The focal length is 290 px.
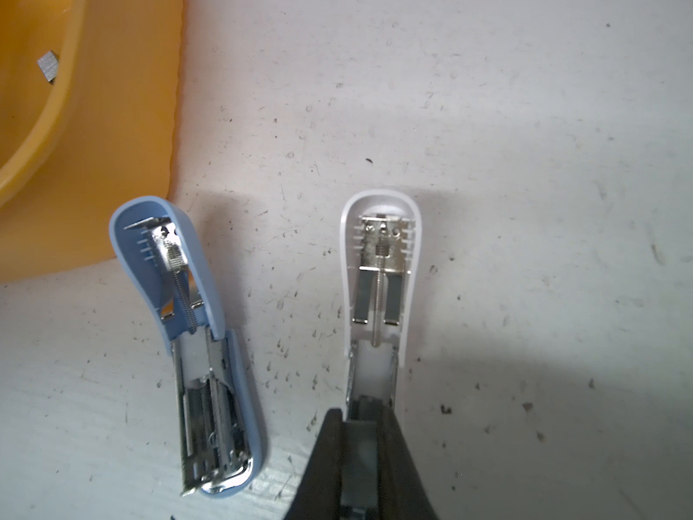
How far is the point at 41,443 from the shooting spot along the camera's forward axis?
0.464 feet

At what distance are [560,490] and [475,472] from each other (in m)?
0.029

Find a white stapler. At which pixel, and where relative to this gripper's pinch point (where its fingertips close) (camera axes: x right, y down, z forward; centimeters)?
(380, 270), offset (1.0, -4.5, 1.7)

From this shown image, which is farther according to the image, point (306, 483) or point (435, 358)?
point (435, 358)

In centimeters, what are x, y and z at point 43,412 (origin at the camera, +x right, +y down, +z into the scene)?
(-14.1, 6.7, 14.5)

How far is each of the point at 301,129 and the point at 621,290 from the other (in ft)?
0.541

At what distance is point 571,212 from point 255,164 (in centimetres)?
15.6

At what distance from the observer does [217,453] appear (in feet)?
0.365

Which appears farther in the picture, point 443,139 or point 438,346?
point 443,139

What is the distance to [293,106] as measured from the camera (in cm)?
16.7

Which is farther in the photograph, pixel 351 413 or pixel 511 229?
pixel 511 229

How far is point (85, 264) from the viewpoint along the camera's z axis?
0.152m

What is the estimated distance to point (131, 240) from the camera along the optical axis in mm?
123

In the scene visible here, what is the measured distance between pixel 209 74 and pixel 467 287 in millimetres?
192

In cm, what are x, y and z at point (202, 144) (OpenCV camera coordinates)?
(-8.2, -6.2, 17.1)

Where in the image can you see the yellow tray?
(58, 113)

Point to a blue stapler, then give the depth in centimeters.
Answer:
[197,337], 12.4 centimeters

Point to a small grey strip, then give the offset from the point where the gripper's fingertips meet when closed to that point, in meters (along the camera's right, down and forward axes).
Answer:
(47,67), offset (-0.202, -0.169, 0.108)

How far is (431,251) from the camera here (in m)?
0.131

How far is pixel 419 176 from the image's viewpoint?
5.60 inches

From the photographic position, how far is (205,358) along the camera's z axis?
12.1 centimetres
